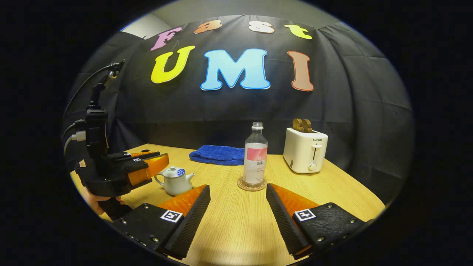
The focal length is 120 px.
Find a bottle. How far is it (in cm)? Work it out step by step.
Pixel: (257, 142)
Edge pixels: (244, 153), (266, 155)
Size in the image = √((266 − 244)² + (155 − 153)²) = 22 px
True size ≈ 5.2 cm
Distance from the camera = focal length × true size ÷ size in the image = 120 × 5.2 ÷ 22 = 28.4 cm
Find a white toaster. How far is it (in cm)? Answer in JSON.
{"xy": [306, 144], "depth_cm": 32.3}
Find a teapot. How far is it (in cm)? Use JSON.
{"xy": [178, 185], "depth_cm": 22.4}
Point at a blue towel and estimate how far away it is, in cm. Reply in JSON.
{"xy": [222, 155], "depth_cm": 46.4}
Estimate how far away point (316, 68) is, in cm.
46.5
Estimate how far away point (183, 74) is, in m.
0.517
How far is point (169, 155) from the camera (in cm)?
50.2
